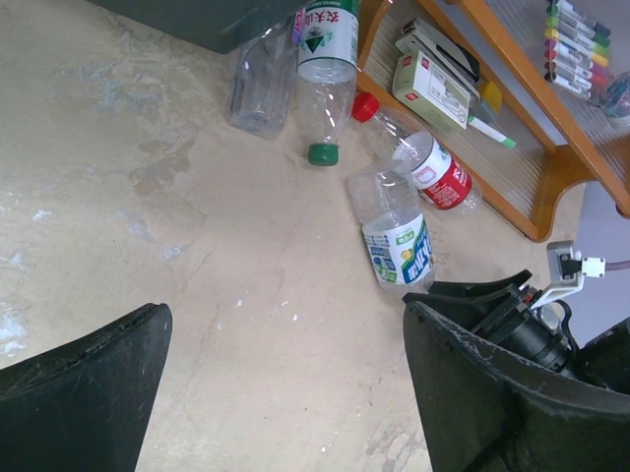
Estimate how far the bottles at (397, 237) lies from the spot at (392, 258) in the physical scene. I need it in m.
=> 0.026 m.
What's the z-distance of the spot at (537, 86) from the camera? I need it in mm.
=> 469 mm.
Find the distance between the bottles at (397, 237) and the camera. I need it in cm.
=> 48.2 cm.
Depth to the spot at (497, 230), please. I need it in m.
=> 0.708 m.
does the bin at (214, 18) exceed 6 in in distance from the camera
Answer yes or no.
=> Yes.
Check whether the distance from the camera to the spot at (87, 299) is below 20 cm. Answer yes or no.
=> No.
